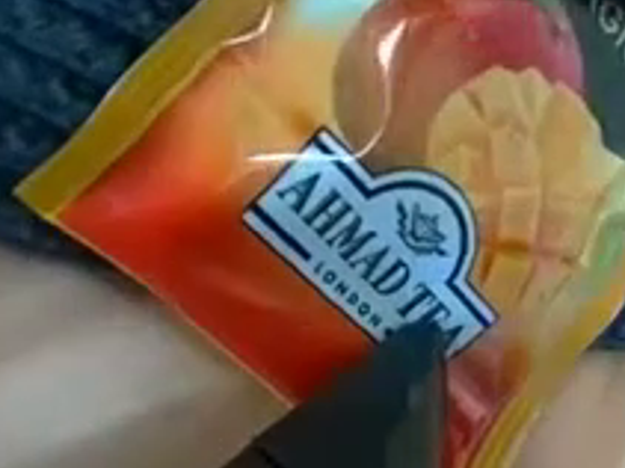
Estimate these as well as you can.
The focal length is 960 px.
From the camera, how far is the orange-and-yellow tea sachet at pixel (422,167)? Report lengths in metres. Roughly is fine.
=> 0.10 m.
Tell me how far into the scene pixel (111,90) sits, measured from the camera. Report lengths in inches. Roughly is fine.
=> 3 in.
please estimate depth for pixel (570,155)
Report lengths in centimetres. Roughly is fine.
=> 10 cm.
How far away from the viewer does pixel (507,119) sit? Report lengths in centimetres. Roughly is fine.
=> 10 cm.
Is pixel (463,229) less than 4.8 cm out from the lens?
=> No.
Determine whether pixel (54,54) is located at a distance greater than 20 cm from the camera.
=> No.
